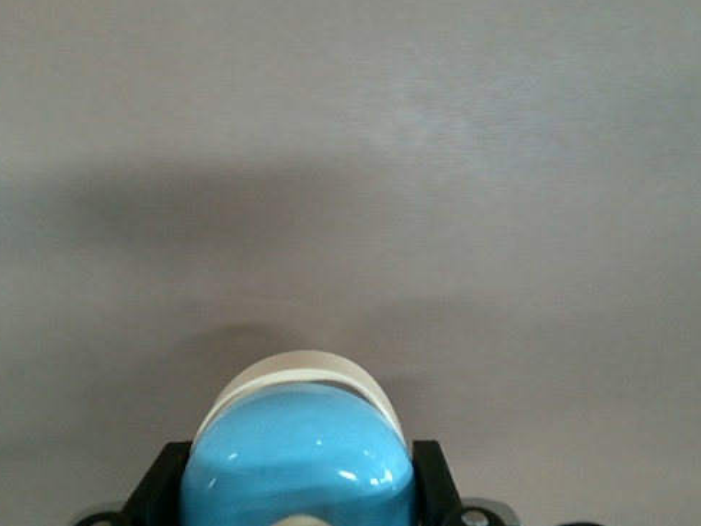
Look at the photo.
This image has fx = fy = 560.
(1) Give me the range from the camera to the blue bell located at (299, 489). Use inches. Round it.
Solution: 5 in
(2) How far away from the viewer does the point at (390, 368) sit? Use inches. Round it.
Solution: 8 in
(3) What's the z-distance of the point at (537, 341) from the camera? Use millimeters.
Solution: 211 mm
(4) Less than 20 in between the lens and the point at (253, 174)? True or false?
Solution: true
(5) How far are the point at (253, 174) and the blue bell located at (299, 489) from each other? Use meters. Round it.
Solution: 0.11 m
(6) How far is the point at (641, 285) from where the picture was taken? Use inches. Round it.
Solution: 8 in
